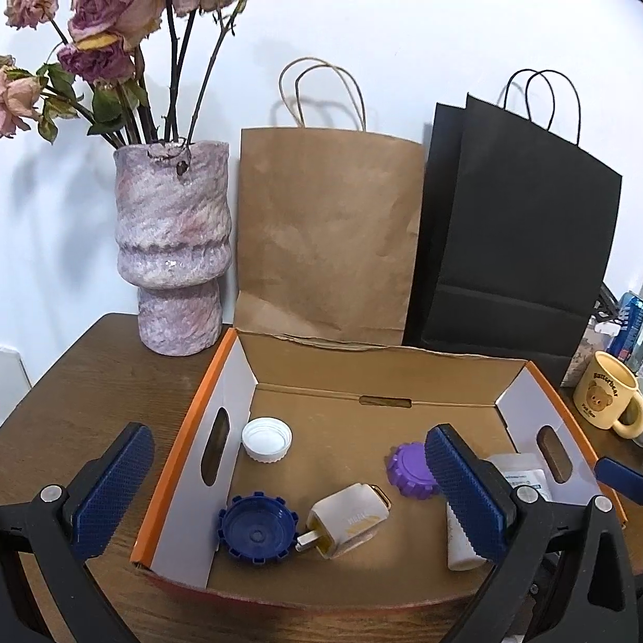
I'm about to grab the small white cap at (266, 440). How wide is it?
4.1 centimeters, roughly.
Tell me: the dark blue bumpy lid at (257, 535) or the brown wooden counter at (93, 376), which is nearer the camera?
The dark blue bumpy lid is closer.
